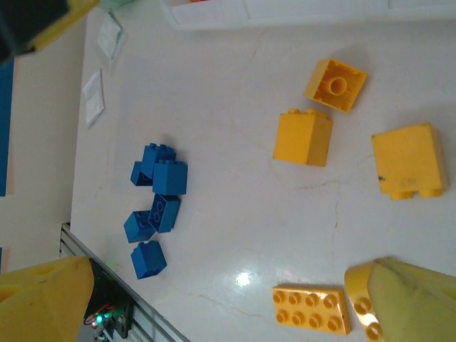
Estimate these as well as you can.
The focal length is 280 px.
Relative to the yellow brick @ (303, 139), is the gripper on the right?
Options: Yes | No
No
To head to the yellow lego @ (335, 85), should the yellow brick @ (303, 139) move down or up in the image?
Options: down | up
up
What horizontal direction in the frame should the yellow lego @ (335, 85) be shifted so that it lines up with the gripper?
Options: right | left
left
